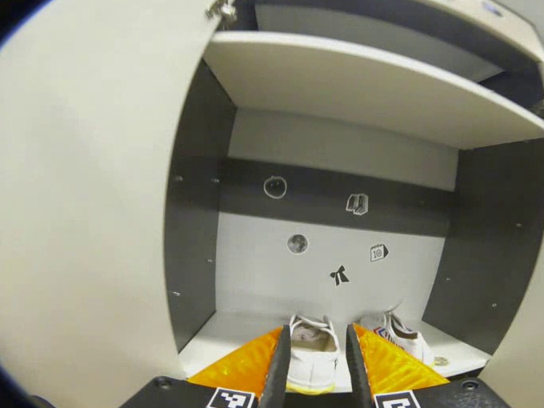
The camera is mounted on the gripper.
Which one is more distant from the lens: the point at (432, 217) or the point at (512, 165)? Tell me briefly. The point at (432, 217) is farther.
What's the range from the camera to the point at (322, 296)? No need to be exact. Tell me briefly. Depth: 48 cm.
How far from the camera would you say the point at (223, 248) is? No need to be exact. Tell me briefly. Approximately 48 cm.
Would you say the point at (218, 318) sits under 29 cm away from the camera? no
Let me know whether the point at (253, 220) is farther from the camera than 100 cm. no
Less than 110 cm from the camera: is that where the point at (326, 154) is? yes
